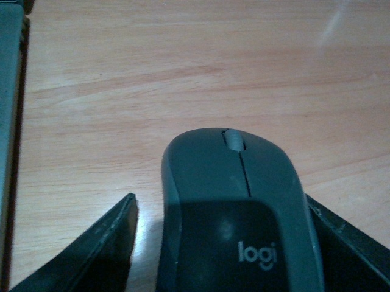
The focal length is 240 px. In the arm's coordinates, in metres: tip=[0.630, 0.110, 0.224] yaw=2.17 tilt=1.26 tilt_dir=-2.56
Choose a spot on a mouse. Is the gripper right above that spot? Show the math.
Mouse: pixel (231, 176)
Where the gripper would land: (214, 203)
Error right in the picture ~ 0.004 m
Error up in the picture ~ -0.001 m
Picture right, in the arm's axes = (cos(yaw), sin(yaw)) = (cos(2.17), sin(2.17)) = (-0.564, 0.826)
Picture up, in the arm's axes = (-sin(yaw), cos(yaw)) = (-0.826, -0.564)
Move = error right * picture right + error up * picture up = 0.004 * (-0.564, 0.826) + (-0.001) * (-0.826, -0.564) = (-0.001, 0.004) m
New position = tip + move = (0.630, 0.110) + (-0.001, 0.004) = (0.629, 0.114) m
Length of the move = sqrt((-0.001)**2 + 0.004**2) = 0.004 m
Lined up (within 0.02 m)? 0.004 < 0.02, so yes
